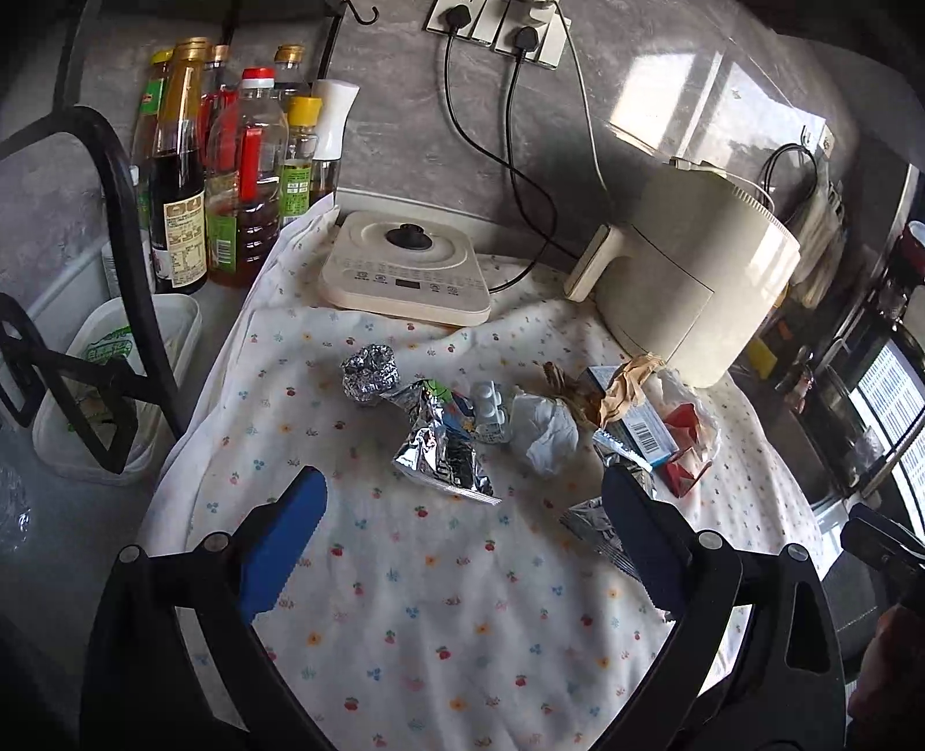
<question>compared to the foil ball, is the flat cooker closer to or farther from the camera?</question>
<answer>Farther</answer>
<question>Toward the flat cooker: does the silver wrapper go closer to the camera or farther from the camera?</question>
<answer>Farther</answer>
<question>In the image, does the flat cooker appear up or down from the silver wrapper?</question>
<answer>Up</answer>
<question>Can you tell me if the foil ball is narrow enough for a gripper that opens to 0.08 metres? Answer yes or no.</question>
<answer>Yes</answer>
